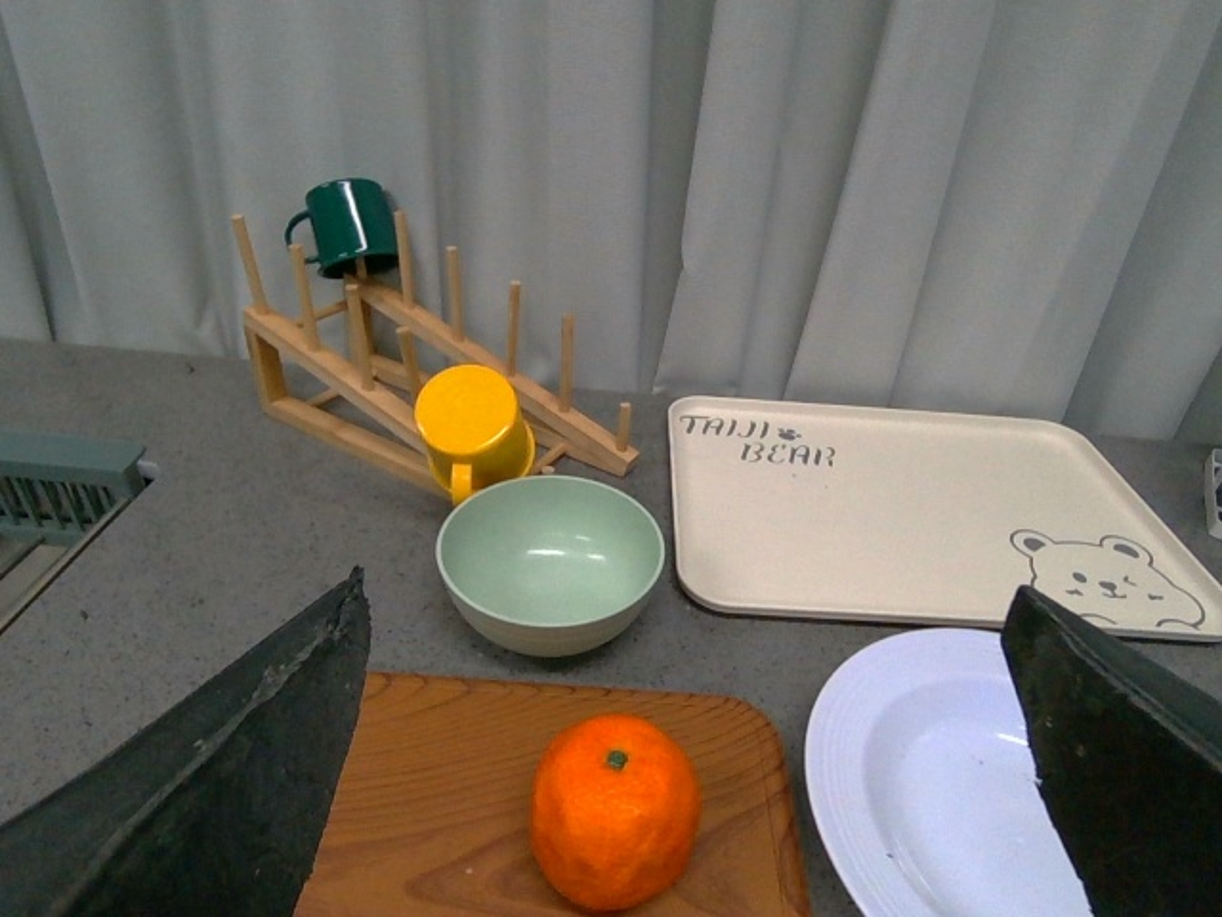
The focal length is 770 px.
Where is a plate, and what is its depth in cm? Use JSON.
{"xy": [938, 784], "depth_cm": 39.8}
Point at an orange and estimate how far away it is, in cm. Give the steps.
Pixel: (615, 812)
Endpoints: (529, 812), (701, 812)
Size in the image = 701 - 529 = 172 px
True size: about 7.1 cm
Distance = focal length * true size / size in the image = 770 * 7.1 / 172 = 31.8 cm
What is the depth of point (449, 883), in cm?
33.4
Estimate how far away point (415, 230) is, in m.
0.677
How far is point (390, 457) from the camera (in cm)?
60.4
